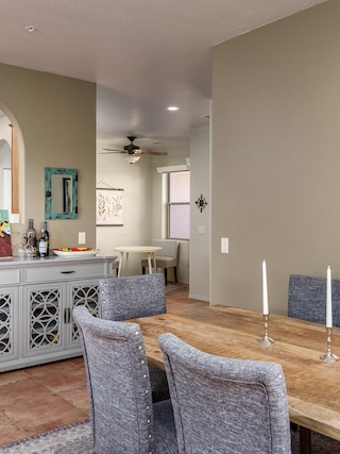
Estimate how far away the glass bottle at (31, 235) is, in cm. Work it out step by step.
Opposite edges: (30, 219), (30, 257)
Physical size ≈ 35.0 cm
Apparent size = 257 − 219 = 38 px
Focal length ≈ 460 px
Depth = focal length × physical size ÷ apparent size = 460 × 35.0 ÷ 38 = 423.7 cm
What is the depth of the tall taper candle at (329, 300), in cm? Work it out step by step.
Opposite edges: (329, 265), (328, 328)
Physical size ≈ 23.3 cm
Apparent size = √((329 − 328)² + (328 − 265)²) = 63 px
Depth = focal length × physical size ÷ apparent size = 460 × 23.3 ÷ 63 = 170.1 cm
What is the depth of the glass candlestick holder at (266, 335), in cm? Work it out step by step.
Opposite edges: (262, 314), (270, 345)
Physical size ≈ 13.4 cm
Apparent size = √((270 − 262)² + (345 − 314)²) = 32 px
Depth = focal length × physical size ÷ apparent size = 460 × 13.4 ÷ 32 = 192.6 cm
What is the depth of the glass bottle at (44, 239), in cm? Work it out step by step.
Opposite edges: (44, 220), (44, 258)
Physical size ≈ 33.6 cm
Apparent size = 258 − 220 = 38 px
Depth = focal length × physical size ÷ apparent size = 460 × 33.6 ÷ 38 = 406.7 cm
